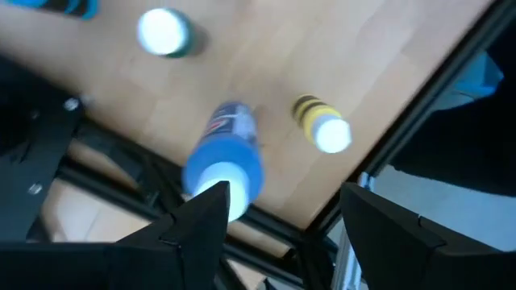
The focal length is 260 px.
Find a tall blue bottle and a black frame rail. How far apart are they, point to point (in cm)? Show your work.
Tall blue bottle: at (226, 157), depth ≈ 15.5 cm
Black frame rail: at (419, 113), depth ≈ 29.7 cm
Offset across the image ≈ 20.8 cm
Depth offset = 29.7 - 15.5 = 14.2 cm
Straight-line distance = sqrt(offset across the image^2 + depth offset^2) = sqrt(20.8^2 + 14.2^2) = 25.2 cm
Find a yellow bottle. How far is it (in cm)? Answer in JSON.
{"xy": [323, 128], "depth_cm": 19.6}
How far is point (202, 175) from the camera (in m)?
0.152
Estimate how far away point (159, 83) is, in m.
0.271
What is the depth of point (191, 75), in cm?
27.0
